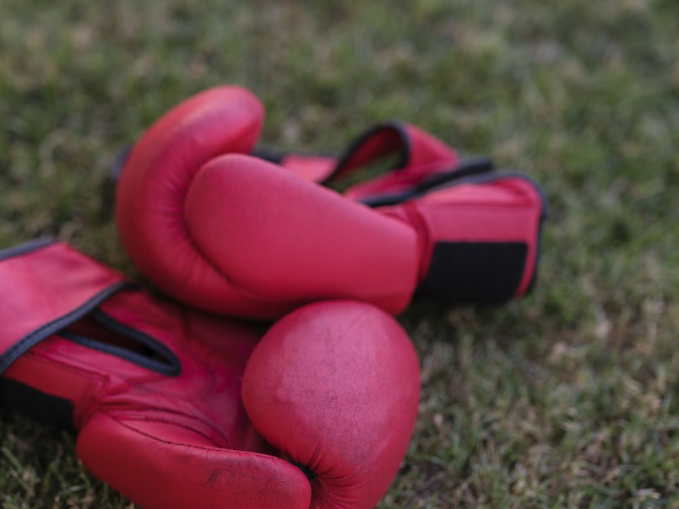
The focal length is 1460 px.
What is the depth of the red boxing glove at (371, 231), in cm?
81.4
